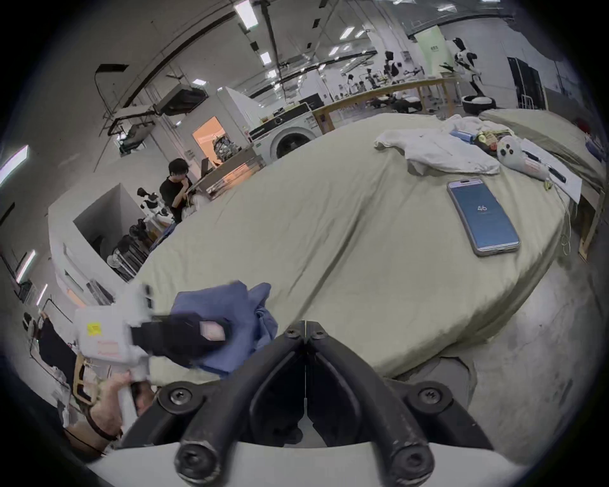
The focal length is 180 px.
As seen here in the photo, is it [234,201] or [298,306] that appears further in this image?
[234,201]

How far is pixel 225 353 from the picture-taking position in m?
0.165

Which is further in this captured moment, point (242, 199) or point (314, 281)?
point (242, 199)

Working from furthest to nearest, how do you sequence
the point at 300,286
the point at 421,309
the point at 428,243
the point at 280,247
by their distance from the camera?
the point at 280,247 → the point at 300,286 → the point at 428,243 → the point at 421,309

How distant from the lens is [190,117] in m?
4.646

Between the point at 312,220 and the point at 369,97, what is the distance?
1661mm

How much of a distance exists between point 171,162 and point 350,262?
218.9cm

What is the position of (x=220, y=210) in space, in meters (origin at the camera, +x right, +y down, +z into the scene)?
(-0.395, -0.155, 0.782)

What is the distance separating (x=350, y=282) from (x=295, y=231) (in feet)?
0.575

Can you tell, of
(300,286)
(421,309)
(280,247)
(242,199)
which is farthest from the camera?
(242,199)

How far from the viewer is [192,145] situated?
525.9cm

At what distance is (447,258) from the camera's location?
0.174 metres

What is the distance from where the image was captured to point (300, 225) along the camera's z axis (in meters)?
0.372

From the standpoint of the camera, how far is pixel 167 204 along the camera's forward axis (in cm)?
167.1

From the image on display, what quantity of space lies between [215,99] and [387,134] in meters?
7.016

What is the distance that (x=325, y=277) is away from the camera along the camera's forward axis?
0.250 metres

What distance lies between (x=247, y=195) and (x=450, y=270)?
2.410ft

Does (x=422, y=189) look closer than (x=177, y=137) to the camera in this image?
Yes

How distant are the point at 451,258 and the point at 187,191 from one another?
2.183m

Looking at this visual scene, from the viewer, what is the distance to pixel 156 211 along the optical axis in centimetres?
315.6

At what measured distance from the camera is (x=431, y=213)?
0.747 feet

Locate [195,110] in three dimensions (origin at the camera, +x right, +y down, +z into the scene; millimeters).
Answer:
(-3905, -4778, 4535)

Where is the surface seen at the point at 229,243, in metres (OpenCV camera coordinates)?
(-0.208, -0.001, 0.475)
